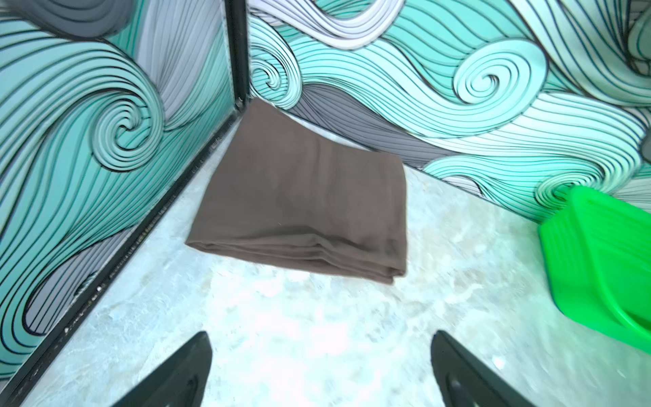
Query: what is distance of the trousers at <306, 197> to the camera
Measure in cm. Answer in JSON.
Result: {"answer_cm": 37.0}
Query: How far must the arm move sideways so the gripper is aligned with the trousers at <306, 197> in cm? Answer in JSON. Count right as positive.
Result: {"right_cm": -1.9}
